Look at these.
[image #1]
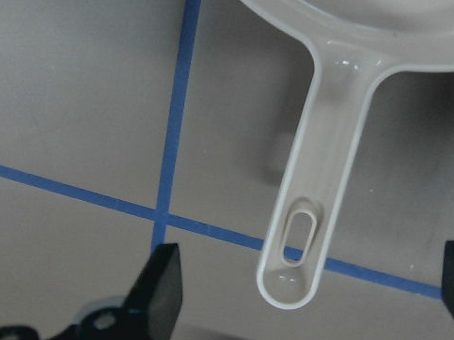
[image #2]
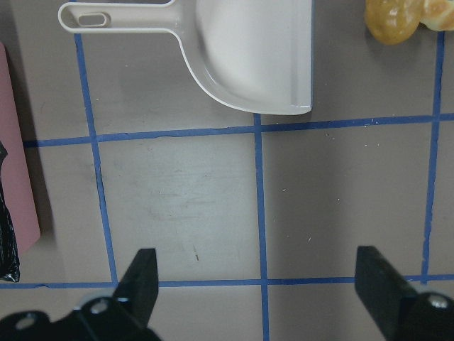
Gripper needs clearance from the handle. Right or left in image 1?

left

